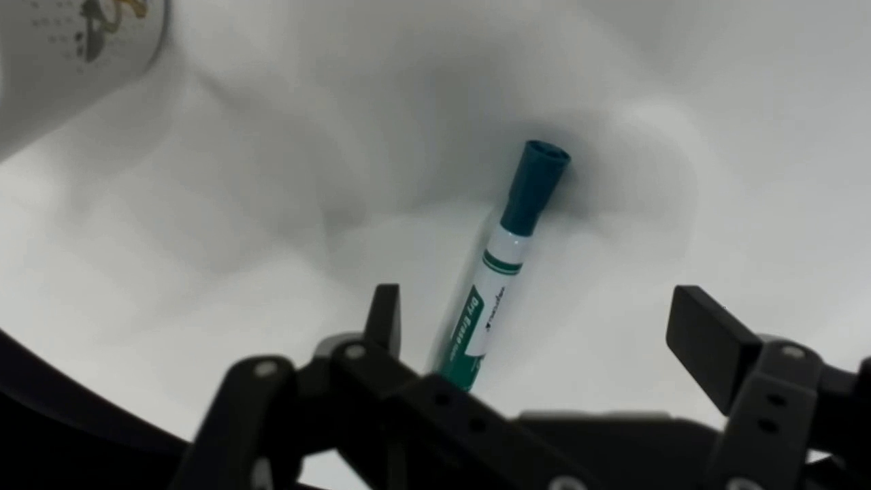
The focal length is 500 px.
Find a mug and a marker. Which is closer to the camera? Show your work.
Mug: pixel (79, 45), depth: about 11.7 cm
Marker: pixel (546, 160), depth: about 18.2 cm
Compare the depths: 11.7 < 18.2
Answer: mug
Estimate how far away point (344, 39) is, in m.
0.18
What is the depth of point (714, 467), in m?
0.07
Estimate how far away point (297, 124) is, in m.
0.19
